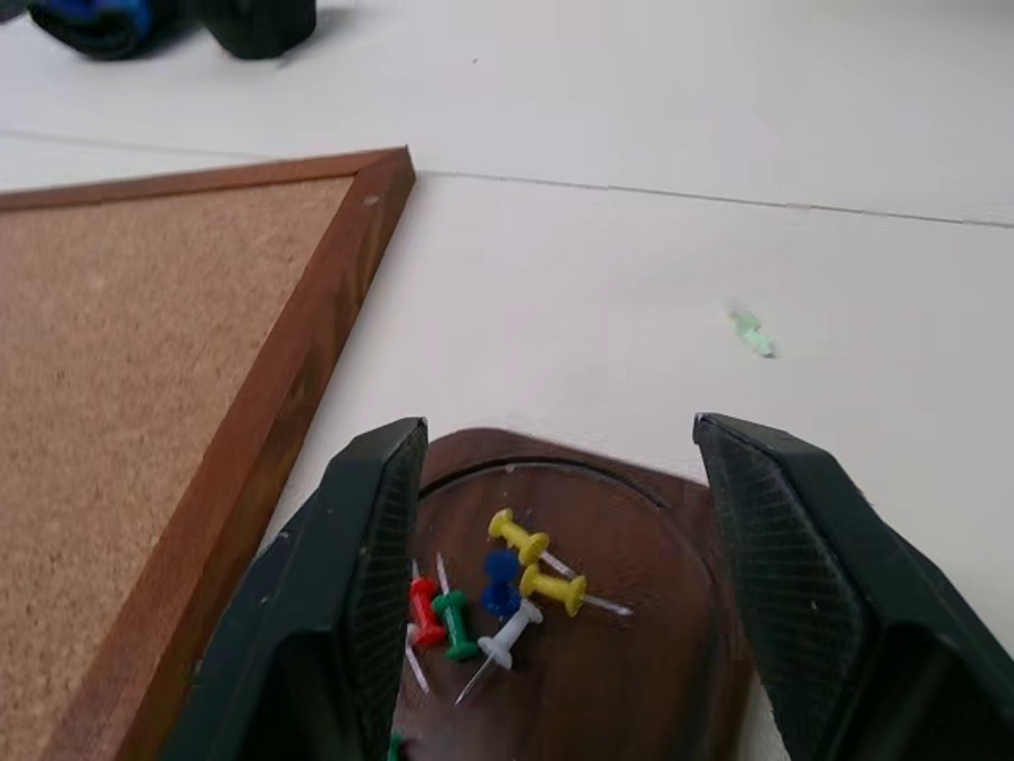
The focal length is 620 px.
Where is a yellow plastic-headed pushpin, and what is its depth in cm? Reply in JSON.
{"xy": [555, 587], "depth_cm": 13.8}
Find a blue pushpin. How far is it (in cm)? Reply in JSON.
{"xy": [501, 598], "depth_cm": 14.0}
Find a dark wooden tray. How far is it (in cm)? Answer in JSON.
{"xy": [650, 685], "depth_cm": 12.4}
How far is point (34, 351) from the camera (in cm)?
23.5
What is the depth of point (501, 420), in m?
0.187
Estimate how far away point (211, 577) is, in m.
0.155
